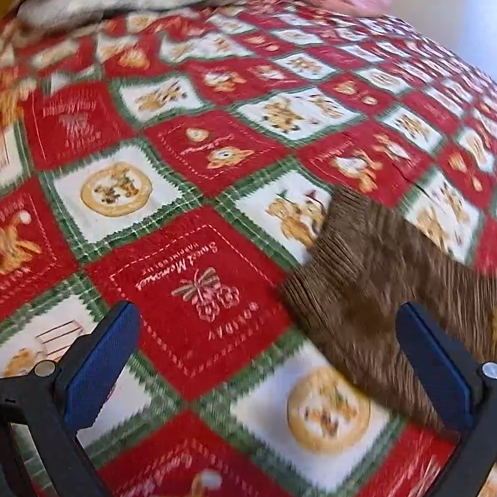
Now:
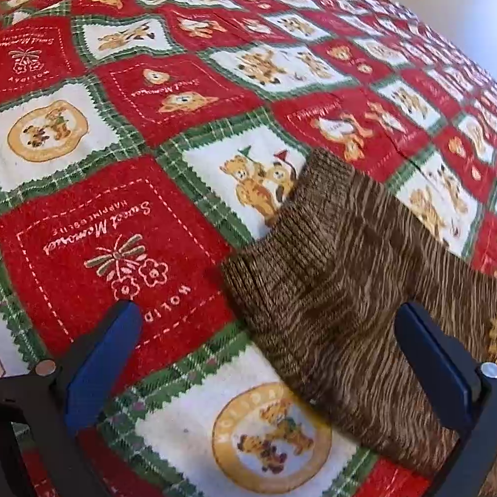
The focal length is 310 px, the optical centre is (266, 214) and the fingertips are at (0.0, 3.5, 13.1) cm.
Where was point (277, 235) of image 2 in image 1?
[318, 259]
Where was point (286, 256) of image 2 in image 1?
[326, 274]
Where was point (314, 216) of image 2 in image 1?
[343, 242]
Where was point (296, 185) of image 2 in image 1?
[326, 218]
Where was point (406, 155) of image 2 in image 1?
[412, 180]
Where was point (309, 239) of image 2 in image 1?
[342, 260]
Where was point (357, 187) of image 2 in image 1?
[374, 215]
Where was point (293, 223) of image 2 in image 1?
[329, 249]
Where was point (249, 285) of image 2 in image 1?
[304, 298]
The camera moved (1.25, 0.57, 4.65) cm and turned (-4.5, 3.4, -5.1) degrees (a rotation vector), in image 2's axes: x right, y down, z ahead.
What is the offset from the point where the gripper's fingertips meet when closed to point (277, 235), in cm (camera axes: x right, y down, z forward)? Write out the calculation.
Same point in image 1: (318, 259)
Lens distortion: too large to triangulate
Estimated depth ≈ 14.1 cm
Right of the camera = (x - centre x) · depth / focal length = (277 - 266) · 14.1 / 310 = 0.5 cm
Down from the camera = (y - centre y) · depth / focal length = (235 - 214) · 14.1 / 310 = 1.0 cm
From the fingertips = (right, down, depth) - fingertips = (0.5, 1.0, 14.1) - (0.0, 3.5, 13.1) = (0.5, -2.5, 1.0) cm
Between the fingers? no
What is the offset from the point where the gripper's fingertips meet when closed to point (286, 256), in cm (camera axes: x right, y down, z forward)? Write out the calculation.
Same point in image 1: (326, 274)
Lens distortion: too large to triangulate
Estimated depth ≈ 13.6 cm
Right of the camera = (x - centre x) · depth / focal length = (286 - 266) · 13.6 / 310 = 0.9 cm
Down from the camera = (y - centre y) · depth / focal length = (256 - 214) · 13.6 / 310 = 1.8 cm
From the fingertips = (right, down, depth) - fingertips = (0.9, 1.8, 13.6) - (0.0, 3.5, 13.1) = (0.9, -1.7, 0.5) cm
Between the fingers? maybe
